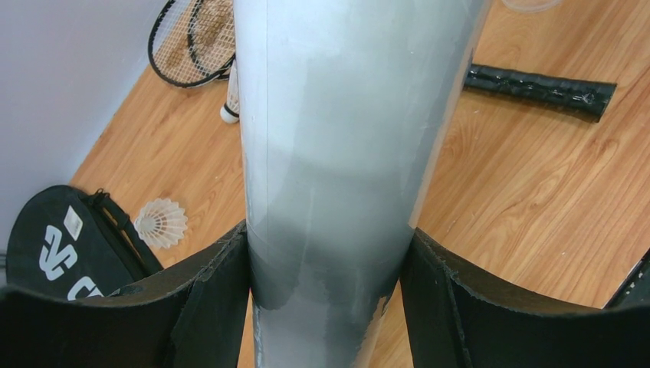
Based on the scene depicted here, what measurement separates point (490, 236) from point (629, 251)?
3.58 inches

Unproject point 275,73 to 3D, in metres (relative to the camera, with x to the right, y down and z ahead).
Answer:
(-0.011, -0.023, 0.068)

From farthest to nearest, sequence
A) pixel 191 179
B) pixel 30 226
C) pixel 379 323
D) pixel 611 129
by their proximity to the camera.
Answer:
pixel 30 226 → pixel 191 179 → pixel 611 129 → pixel 379 323

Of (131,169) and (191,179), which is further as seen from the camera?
(131,169)

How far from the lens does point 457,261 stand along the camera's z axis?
0.325 ft

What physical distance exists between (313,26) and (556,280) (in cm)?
27.6

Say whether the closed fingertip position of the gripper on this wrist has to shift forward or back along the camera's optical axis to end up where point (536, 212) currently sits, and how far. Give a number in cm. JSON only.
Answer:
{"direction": "forward", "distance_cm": 11.8}

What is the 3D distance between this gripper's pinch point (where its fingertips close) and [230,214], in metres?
0.290

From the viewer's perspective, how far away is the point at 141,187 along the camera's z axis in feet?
1.656

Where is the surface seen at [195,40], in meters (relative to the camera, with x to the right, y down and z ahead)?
(-0.217, -0.236, 0.526)

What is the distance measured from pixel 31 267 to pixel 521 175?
74.8cm

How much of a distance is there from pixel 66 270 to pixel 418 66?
2.154 feet

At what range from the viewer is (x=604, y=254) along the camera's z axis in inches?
9.51

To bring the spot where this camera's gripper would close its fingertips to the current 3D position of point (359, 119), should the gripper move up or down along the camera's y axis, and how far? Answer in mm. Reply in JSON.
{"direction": "up", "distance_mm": 32}

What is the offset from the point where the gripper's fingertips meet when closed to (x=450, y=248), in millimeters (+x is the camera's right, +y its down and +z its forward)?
(106, 36, 140)

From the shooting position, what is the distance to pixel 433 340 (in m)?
0.095

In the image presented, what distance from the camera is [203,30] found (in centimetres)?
52.6

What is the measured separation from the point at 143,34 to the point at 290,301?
65.3 cm

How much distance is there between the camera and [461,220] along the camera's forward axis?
29.2 centimetres

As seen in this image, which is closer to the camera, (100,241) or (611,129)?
(611,129)

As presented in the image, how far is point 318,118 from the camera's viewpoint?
0.070 metres

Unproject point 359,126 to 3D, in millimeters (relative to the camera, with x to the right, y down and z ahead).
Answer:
(6, -13, 70)

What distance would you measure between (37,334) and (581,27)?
0.393 metres

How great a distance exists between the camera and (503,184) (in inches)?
11.18

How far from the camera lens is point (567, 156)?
26.8cm

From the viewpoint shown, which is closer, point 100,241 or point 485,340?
point 485,340

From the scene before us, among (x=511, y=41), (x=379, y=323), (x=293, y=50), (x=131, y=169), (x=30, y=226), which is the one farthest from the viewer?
(x=30, y=226)
